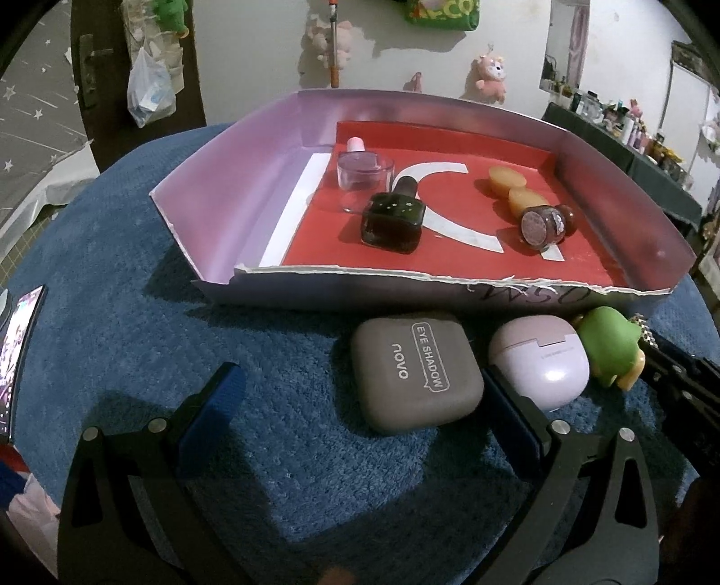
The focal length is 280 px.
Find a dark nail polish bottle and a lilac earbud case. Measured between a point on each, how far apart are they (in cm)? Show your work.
Dark nail polish bottle: at (392, 221), depth ≈ 14.9 cm
Lilac earbud case: at (540, 365), depth ≈ 8.6 cm
Offset in the image plane ≈ 8.3 cm
Depth offset = 14.9 − 8.6 = 6.3 cm
Total distance = √(offset in the image plane² + depth offset²) = √(8.3² + 6.3²) = 10.4 cm
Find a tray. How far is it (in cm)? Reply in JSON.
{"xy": [405, 288], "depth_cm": 10.1}
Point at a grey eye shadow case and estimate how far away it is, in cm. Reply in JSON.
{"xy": [414, 374], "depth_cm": 9.6}
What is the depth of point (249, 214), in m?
0.176
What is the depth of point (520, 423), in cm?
6.8
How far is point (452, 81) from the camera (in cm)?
101.6
